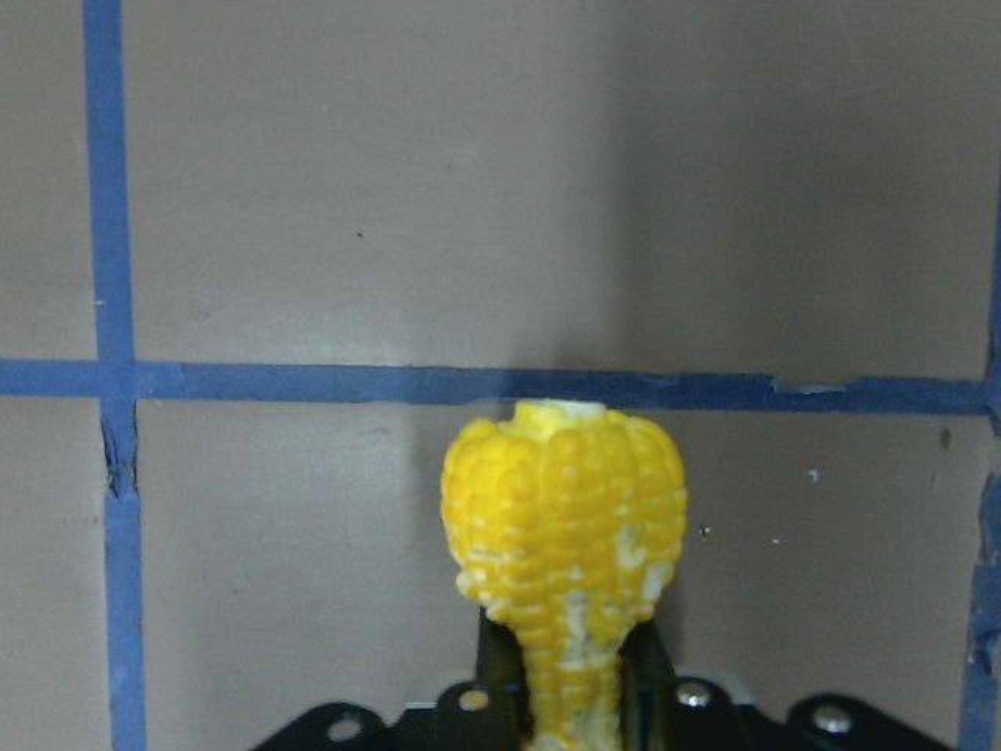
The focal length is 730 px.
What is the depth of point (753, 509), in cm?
19.6
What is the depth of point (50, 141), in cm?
18.7
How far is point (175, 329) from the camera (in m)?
0.192
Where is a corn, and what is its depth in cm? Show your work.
Position in the image: (565, 499)
Endpoints: (457, 575), (671, 575)
Apparent size = 671 - 457 = 214 px
Actual size ~ 3.9 cm
Distance = focal length * actual size / apparent size = 730 * 3.9 / 214 = 13.3 cm
